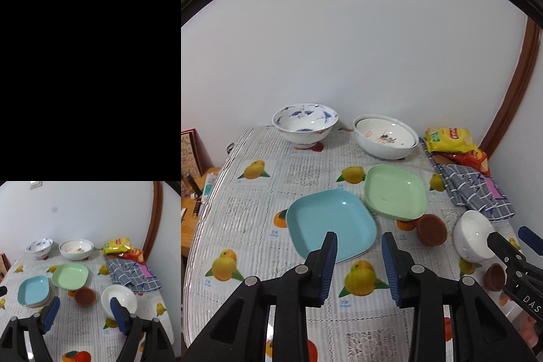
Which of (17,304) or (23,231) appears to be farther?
(23,231)

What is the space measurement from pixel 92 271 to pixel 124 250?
22.1 centimetres

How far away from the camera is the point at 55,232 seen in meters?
0.492

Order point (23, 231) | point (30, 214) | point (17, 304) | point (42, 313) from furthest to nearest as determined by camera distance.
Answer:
point (23, 231) > point (30, 214) > point (17, 304) > point (42, 313)

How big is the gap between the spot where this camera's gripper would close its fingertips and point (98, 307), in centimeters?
17.4

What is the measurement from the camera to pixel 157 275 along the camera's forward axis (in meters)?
0.474

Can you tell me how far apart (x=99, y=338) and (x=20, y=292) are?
337 mm

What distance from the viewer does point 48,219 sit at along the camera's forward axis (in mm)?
421

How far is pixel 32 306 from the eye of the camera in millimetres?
235

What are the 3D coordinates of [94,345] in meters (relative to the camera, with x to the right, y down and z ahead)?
(0.017, 0.211, 0.180)

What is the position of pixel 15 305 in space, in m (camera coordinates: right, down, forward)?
(-0.301, 0.135, 0.226)

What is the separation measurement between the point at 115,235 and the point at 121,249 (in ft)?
0.488

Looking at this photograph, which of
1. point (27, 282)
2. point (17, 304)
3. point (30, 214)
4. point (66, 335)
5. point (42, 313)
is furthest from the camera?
point (30, 214)

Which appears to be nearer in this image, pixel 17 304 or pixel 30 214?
pixel 17 304

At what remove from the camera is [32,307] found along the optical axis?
241 millimetres

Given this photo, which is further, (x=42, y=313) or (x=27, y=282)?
(x=27, y=282)

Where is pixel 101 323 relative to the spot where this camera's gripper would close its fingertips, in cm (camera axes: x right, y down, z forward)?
(4.3, 11.9, 10.9)

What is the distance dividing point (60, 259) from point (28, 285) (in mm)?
225

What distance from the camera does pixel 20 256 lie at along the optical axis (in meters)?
0.476

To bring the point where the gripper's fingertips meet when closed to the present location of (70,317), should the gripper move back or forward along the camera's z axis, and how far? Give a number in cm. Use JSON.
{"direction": "forward", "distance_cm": 11.3}

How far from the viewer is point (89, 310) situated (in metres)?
0.265

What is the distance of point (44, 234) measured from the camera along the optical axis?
1.592 ft

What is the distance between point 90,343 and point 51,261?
17.05 inches

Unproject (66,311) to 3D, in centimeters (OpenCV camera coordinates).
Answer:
(-7.9, 13.3, 25.4)

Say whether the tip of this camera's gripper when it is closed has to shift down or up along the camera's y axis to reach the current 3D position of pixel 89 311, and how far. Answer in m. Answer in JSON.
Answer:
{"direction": "down", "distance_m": 0.089}

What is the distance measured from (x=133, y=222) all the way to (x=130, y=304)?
0.521 meters

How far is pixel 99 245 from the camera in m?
0.580
